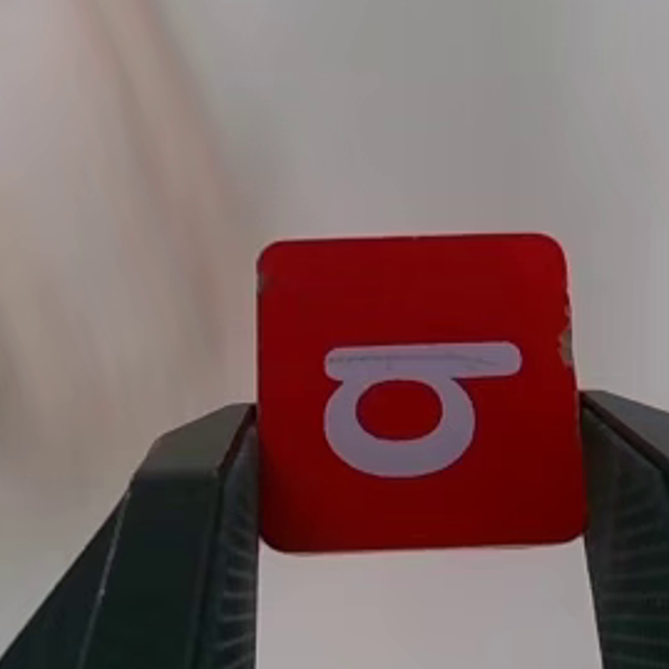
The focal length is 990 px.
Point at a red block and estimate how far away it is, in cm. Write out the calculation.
Location: (419, 426)
Endpoints: (260, 398), (576, 387)
Size in pixels = sqrt((576 - 260)^2 + (398 - 387)^2) = 316 px
Actual size ≈ 3.1 cm
Distance = focal length * actual size / size in pixels = 990 * 3.1 / 316 = 9.7 cm
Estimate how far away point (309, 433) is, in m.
0.10
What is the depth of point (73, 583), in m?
0.07
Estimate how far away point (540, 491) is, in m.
0.09
